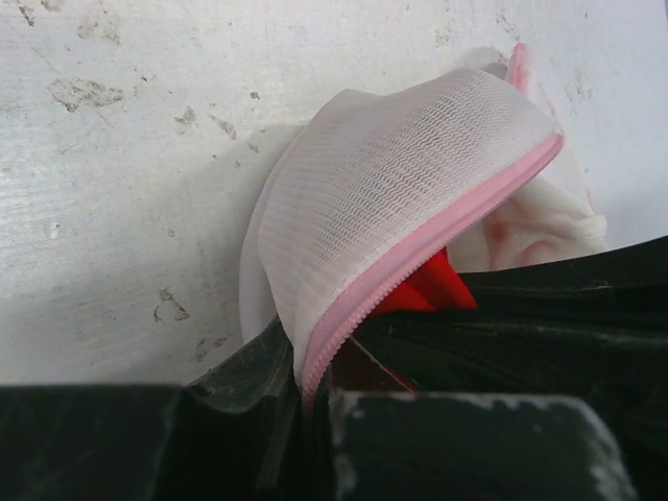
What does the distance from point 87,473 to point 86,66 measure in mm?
161

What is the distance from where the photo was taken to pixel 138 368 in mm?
158

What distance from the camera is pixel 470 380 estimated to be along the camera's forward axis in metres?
0.12

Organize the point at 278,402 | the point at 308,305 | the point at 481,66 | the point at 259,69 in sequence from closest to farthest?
the point at 278,402 < the point at 308,305 < the point at 259,69 < the point at 481,66

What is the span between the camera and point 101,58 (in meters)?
0.16

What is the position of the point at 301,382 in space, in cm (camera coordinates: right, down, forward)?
(-0.6, 2.6, 8.9)

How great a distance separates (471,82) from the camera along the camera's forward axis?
0.406 ft

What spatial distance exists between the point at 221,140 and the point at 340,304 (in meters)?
0.12

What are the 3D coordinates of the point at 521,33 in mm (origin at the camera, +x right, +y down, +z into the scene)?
(135, -156, 327)

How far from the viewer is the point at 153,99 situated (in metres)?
0.17

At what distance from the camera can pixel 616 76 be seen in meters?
0.43

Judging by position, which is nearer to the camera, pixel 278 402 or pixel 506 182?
pixel 278 402

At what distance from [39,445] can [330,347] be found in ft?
0.20

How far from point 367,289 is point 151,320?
10.4 centimetres

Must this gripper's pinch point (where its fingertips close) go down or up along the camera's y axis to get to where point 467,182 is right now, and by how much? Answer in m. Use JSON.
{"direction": "up", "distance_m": 0.034}

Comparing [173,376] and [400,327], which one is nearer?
[400,327]

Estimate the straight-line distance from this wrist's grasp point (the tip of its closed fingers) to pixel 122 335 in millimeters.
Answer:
68

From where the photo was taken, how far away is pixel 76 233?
0.15 m

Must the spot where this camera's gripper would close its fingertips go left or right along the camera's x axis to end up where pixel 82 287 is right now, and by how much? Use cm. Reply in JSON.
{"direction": "left", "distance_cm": 7.7}

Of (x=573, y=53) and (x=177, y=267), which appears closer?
(x=177, y=267)

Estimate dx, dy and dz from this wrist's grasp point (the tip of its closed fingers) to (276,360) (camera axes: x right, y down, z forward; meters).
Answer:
(-0.005, 0.003, -0.058)

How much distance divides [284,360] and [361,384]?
2.0 centimetres

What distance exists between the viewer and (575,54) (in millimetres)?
378

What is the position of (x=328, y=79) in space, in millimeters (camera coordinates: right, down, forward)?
(-3, -82, 217)

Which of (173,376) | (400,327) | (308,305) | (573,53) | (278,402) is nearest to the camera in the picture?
(278,402)

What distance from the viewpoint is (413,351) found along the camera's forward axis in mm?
131

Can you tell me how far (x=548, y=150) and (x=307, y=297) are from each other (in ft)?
0.23
